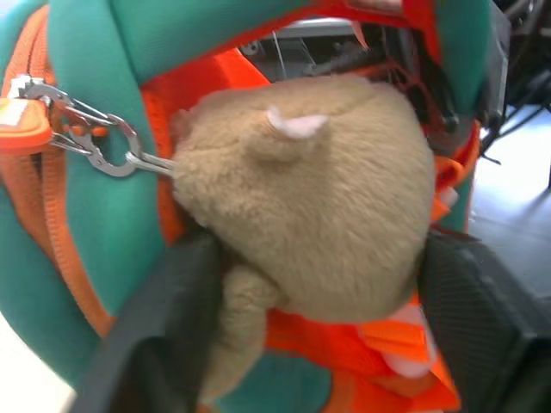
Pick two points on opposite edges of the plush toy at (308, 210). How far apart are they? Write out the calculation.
True span ~ 6.4 cm
Edge pixels: (290, 80), (325, 322)
Span in pixels = sqrt((325 - 290)**2 + (322 - 80)**2) = 245 px
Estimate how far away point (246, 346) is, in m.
0.086
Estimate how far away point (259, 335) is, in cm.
8.8
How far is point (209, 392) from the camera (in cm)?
8.7
